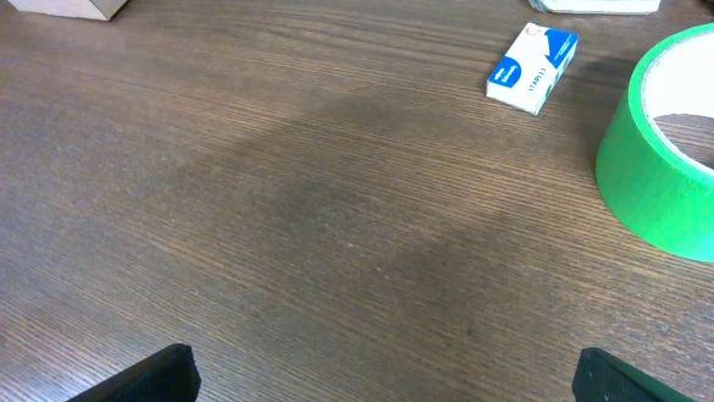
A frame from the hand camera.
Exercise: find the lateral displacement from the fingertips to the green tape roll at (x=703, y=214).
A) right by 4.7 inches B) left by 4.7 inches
A
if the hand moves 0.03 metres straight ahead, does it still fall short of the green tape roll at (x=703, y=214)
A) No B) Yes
B
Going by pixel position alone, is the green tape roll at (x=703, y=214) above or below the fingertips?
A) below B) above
B
